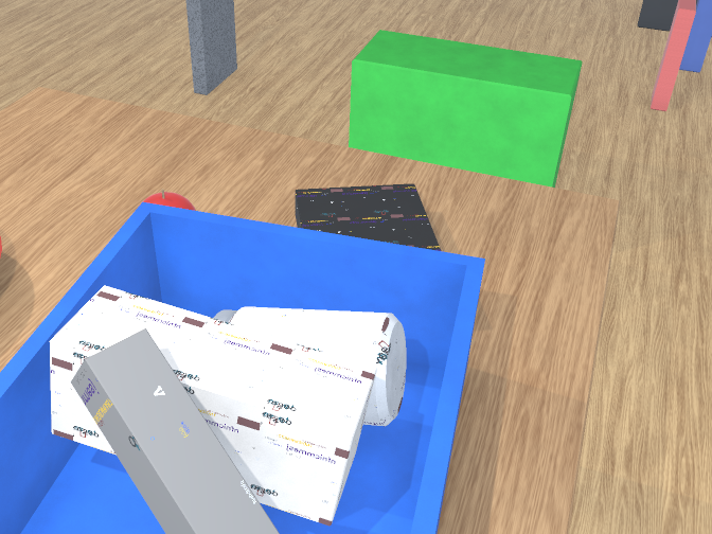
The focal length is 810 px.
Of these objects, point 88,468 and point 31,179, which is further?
point 31,179

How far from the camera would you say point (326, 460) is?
48.5cm

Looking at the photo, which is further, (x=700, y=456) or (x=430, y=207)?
(x=700, y=456)

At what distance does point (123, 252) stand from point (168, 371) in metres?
0.223

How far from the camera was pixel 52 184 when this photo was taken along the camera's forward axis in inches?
37.24

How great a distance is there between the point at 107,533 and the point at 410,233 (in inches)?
16.43

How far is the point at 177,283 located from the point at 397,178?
1.158 feet

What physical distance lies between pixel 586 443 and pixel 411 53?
91.8 centimetres

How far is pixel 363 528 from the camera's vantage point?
1.922 feet

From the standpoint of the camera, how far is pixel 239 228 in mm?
680

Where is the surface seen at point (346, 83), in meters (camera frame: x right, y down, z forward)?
(-0.031, -0.634, 2.791)

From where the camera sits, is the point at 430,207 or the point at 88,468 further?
the point at 430,207

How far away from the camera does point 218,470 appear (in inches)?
17.64

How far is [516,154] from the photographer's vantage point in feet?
5.886

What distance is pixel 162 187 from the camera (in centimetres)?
95.1

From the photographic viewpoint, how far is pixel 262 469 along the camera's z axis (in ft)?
1.647

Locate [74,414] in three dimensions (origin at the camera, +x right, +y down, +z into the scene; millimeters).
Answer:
(-182, 96, 518)
